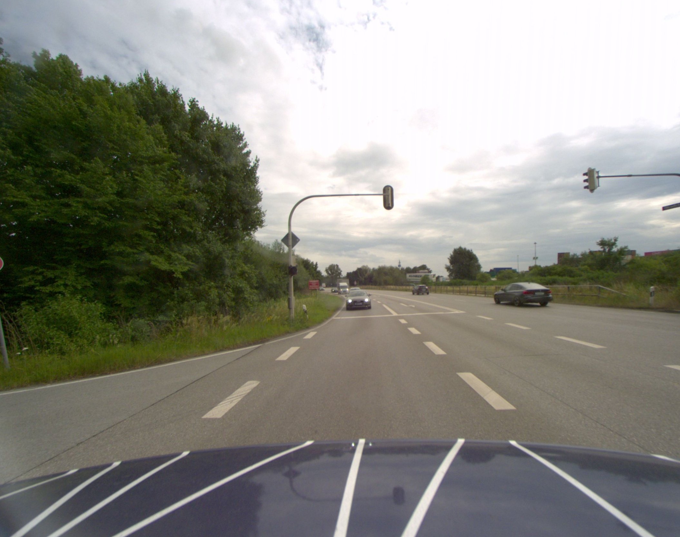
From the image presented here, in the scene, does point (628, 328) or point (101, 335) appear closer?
point (101, 335)

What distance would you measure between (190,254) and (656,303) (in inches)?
802

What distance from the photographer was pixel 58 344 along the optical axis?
7392 millimetres

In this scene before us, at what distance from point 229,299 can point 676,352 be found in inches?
599

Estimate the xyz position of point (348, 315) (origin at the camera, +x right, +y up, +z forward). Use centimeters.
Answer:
(62, -297, 1818)

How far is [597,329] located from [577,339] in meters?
2.38

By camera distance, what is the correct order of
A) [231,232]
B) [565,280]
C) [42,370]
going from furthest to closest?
1. [565,280]
2. [231,232]
3. [42,370]

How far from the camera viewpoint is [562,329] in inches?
353

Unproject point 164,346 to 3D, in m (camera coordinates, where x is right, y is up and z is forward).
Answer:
(-4.60, -2.09, 8.00)

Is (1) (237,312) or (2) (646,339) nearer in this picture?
(2) (646,339)

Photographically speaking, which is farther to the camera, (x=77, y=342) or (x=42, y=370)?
(x=77, y=342)

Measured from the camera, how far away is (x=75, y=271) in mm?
9544

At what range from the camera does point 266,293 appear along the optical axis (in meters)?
28.9

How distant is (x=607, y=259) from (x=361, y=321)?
49532 mm

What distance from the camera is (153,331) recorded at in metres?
10.5

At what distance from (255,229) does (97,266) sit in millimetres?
6760

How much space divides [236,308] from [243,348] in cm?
675

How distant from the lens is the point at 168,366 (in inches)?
282

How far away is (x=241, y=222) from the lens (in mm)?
15361

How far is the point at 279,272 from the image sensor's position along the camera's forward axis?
107 feet

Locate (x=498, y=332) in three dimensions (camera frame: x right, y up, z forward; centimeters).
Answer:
(528, -212, 916)

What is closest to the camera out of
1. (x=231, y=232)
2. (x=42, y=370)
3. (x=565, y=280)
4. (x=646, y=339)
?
(x=42, y=370)

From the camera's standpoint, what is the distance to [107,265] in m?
9.62
